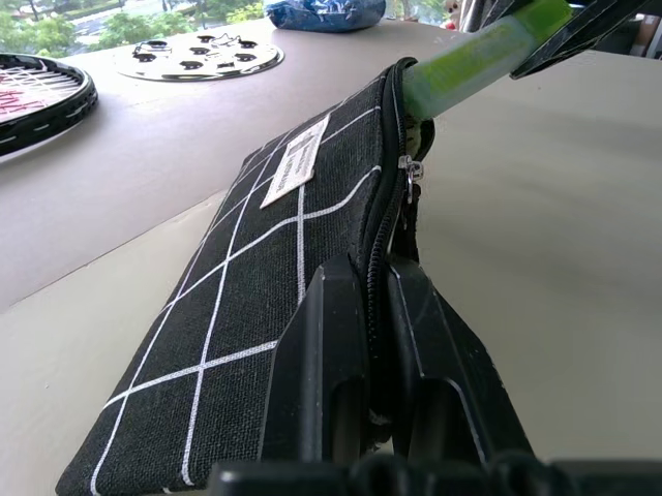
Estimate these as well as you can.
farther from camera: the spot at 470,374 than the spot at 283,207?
no

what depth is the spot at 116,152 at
27.5 centimetres

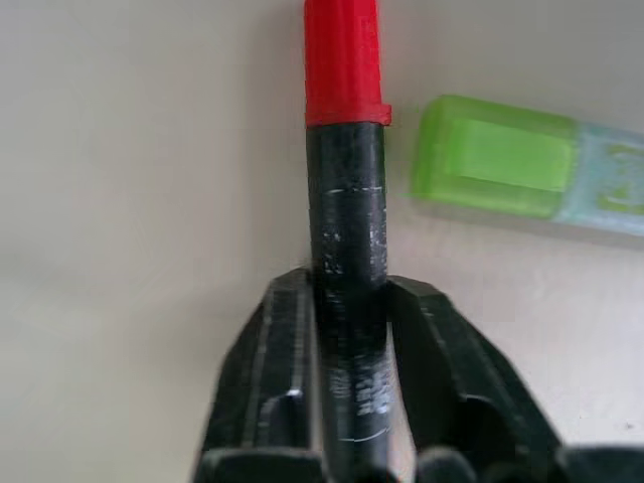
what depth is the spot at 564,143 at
9.2 centimetres

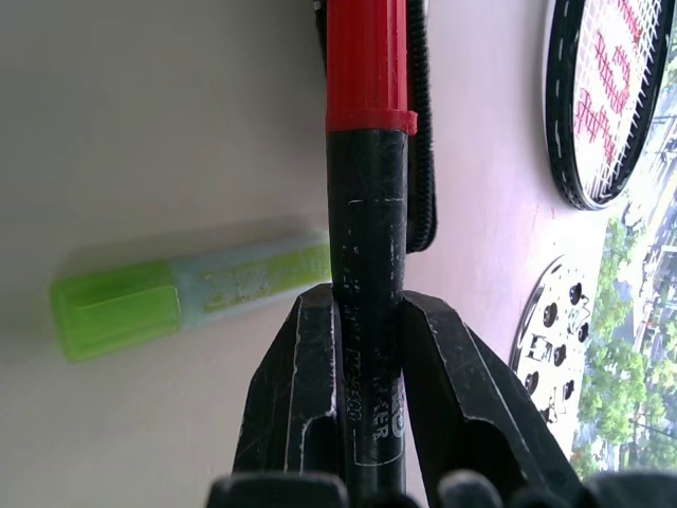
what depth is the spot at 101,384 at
12.4 centimetres

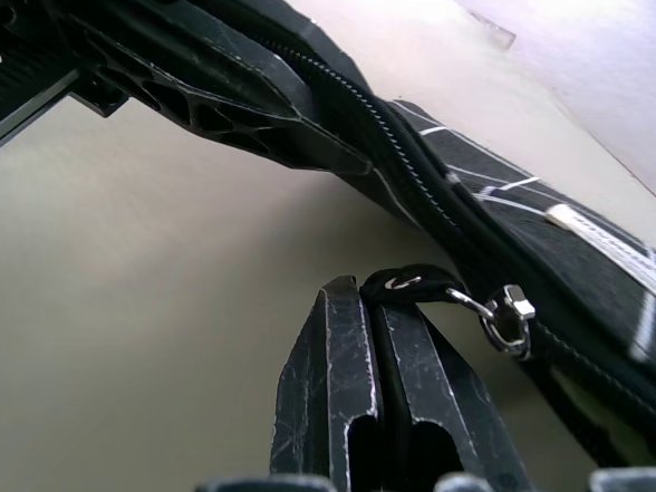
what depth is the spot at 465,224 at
7.6 centimetres

